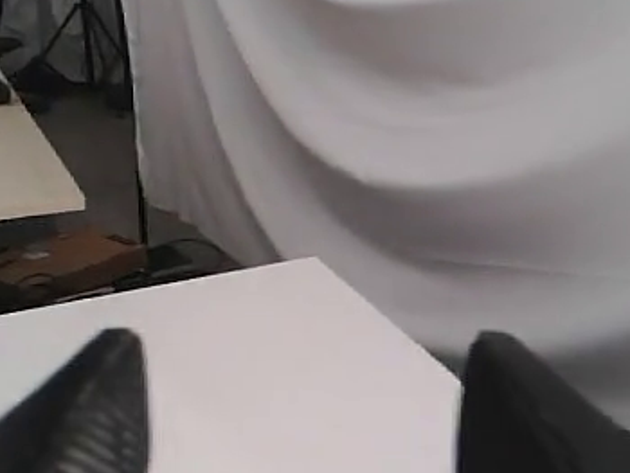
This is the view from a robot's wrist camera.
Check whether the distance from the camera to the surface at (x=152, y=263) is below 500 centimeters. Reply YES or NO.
YES
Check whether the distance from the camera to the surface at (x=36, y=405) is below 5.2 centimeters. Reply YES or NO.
NO
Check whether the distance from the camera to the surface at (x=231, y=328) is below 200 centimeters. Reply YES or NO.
YES
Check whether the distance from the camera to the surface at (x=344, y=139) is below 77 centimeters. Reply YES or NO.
NO
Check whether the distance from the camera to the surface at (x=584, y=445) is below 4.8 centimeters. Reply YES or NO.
NO
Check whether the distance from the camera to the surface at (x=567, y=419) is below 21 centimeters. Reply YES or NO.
YES
